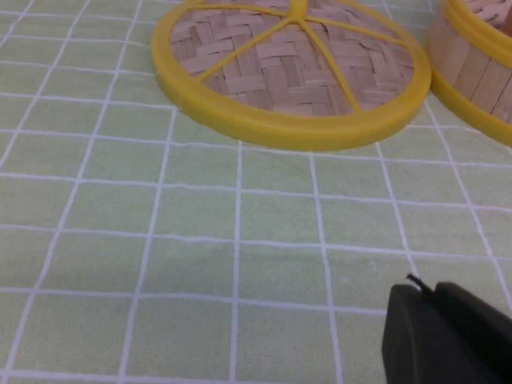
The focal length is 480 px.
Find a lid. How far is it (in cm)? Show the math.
Location: (292, 80)
Edges: (156, 75), (430, 75)
Size in the image = 430 - 156 = 274 px
True size ~ 20.7 cm
Depth = focal length * true size / size in the image = 480 * 20.7 / 274 = 36.3 cm
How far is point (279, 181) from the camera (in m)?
0.30
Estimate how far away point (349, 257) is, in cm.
26.0
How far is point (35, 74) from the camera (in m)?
0.36
